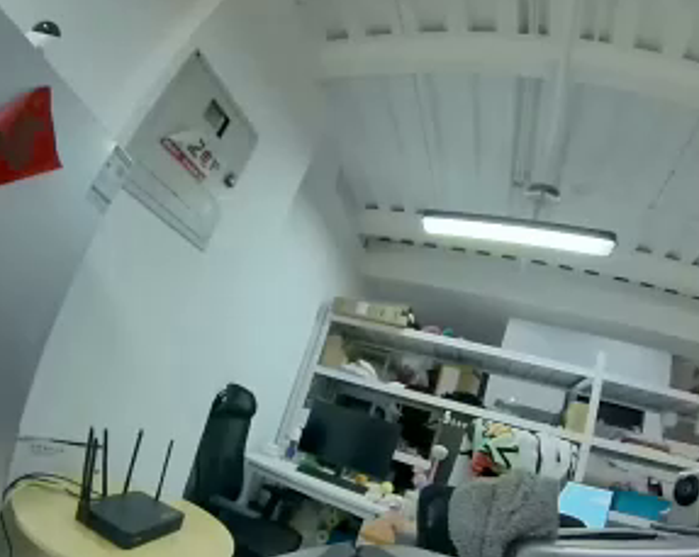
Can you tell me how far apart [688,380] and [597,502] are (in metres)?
2.528

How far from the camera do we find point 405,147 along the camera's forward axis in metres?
2.539

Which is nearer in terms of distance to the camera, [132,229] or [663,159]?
[132,229]

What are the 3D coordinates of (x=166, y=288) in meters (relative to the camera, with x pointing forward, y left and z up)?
(1.274, 0.663, -0.018)

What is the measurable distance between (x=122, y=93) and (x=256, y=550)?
1865 mm

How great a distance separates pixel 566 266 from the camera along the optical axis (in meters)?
3.087

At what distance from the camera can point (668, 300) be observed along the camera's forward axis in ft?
9.023

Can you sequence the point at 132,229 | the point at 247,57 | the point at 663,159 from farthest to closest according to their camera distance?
the point at 663,159 > the point at 247,57 > the point at 132,229

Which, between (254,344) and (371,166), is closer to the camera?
(254,344)

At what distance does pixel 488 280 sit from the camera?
3.290m

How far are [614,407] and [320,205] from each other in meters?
2.728

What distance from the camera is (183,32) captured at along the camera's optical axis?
1241mm

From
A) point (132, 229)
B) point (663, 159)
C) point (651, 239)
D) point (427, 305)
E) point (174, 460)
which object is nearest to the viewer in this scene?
point (132, 229)

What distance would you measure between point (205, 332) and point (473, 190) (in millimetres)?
2129

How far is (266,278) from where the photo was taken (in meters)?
2.229

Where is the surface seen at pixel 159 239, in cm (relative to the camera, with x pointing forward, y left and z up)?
(122.5, 65.8, 15.3)

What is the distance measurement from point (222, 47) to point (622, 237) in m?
2.862

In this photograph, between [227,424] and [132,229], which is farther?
[227,424]

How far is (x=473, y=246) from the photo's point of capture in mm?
3323

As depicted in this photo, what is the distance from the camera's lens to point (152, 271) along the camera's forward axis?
1.205 m

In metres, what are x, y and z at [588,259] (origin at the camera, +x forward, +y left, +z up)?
(2.889, -2.058, 0.239)

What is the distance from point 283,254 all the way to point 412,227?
1.345 m

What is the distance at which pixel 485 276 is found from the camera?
130.44 inches
